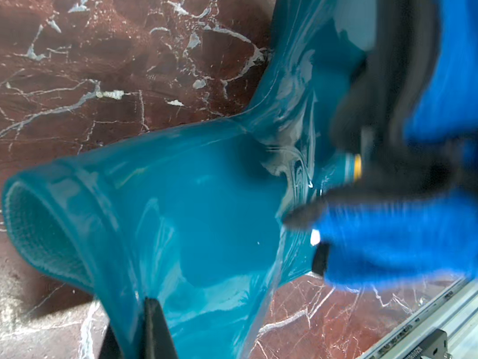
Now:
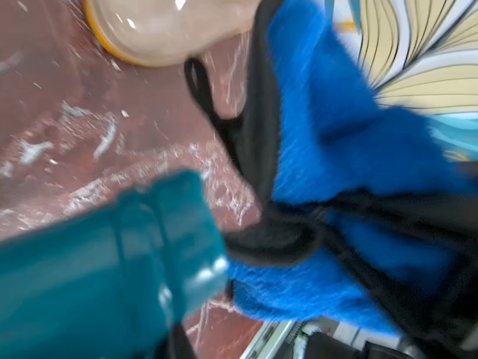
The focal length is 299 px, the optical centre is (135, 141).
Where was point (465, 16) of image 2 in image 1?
out of view
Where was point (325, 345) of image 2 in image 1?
out of view
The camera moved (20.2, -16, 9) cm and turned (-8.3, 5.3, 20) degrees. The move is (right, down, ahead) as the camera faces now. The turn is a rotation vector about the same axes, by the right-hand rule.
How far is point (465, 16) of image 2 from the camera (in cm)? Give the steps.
Same point in image 1: out of view, so can't triangulate
Estimated depth ~ 37.9 cm
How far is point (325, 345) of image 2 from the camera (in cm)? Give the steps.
Same point in image 1: out of view, so can't triangulate
Estimated depth ~ 37.1 cm
